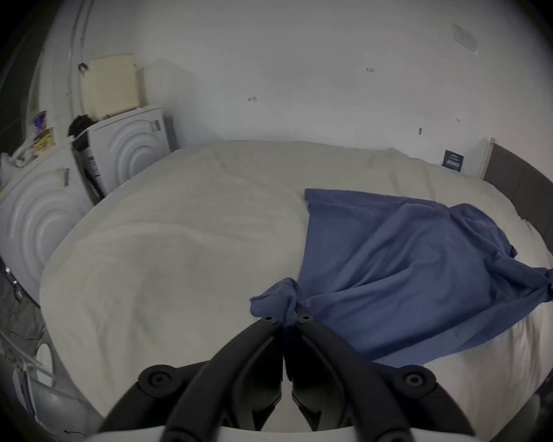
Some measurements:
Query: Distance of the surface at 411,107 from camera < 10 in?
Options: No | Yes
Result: No
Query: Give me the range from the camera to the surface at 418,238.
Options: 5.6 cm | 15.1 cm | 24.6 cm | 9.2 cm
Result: 24.6 cm
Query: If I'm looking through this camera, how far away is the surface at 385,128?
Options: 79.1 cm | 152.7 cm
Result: 79.1 cm
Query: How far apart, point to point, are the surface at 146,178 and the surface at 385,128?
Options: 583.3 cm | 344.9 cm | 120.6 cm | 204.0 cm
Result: 120.6 cm
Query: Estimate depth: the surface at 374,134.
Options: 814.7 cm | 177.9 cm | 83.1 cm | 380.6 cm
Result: 83.1 cm
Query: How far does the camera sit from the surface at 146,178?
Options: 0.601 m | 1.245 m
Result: 0.601 m
